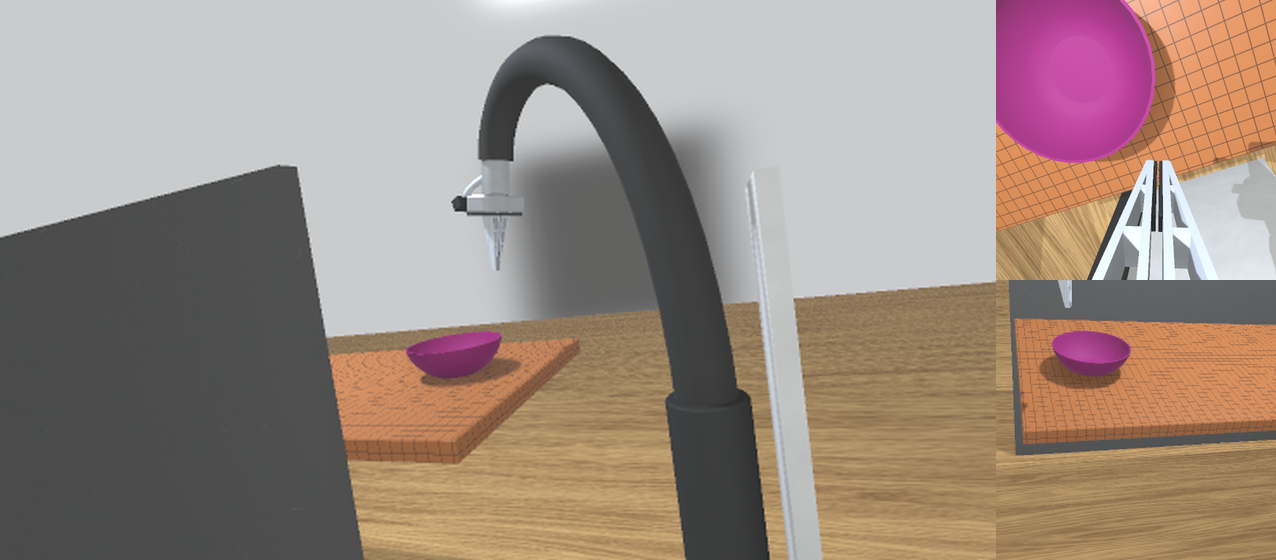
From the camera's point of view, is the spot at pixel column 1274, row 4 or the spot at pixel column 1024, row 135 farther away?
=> spot at pixel column 1024, row 135
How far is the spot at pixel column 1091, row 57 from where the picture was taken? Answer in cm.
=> 29
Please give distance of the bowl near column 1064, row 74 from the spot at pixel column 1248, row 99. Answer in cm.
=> 21
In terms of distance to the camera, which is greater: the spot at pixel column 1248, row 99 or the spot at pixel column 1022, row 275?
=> spot at pixel column 1022, row 275
